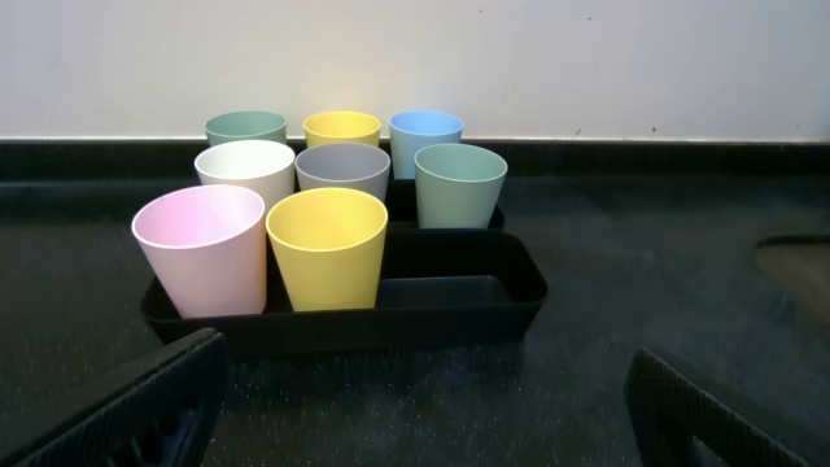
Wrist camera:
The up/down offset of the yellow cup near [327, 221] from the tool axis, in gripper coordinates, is 0.049 m down.
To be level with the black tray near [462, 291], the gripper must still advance 0.211 m.
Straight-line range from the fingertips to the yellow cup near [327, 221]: 0.212 m.
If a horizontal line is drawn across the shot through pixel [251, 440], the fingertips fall above it.
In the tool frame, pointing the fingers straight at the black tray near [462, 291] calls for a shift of 0.031 m to the right and 0.115 m down.
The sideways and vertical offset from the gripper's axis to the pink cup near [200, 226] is 0.152 m to the left and 0.048 m down.
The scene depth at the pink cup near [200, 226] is 0.285 m.
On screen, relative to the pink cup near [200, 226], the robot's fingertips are lower.
